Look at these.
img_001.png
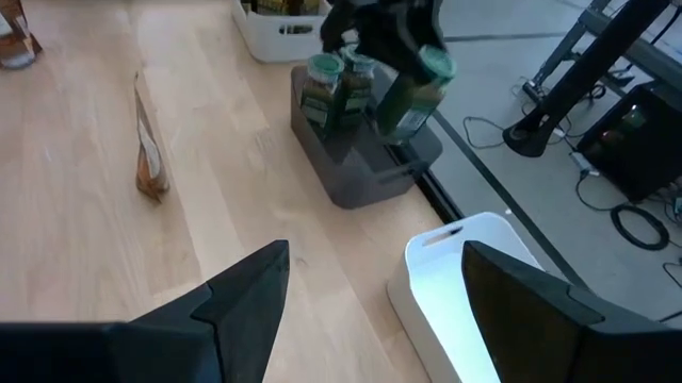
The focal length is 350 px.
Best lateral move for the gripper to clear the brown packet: right.
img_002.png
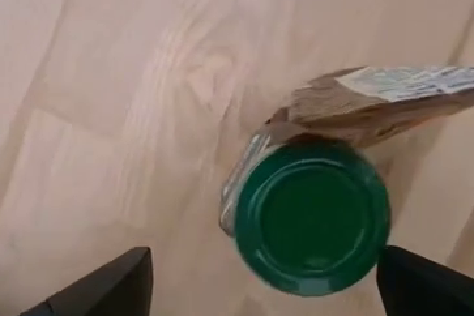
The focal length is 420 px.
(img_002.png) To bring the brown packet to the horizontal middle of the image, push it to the left.
